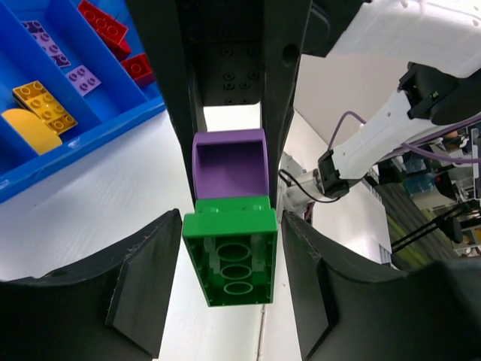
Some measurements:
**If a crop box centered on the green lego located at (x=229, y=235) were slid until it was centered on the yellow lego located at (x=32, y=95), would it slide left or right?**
left

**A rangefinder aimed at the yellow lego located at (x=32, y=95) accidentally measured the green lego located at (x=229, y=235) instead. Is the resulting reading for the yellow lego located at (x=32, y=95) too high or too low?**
too low

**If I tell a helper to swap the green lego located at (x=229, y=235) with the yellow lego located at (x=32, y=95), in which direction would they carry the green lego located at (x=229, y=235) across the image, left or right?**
left

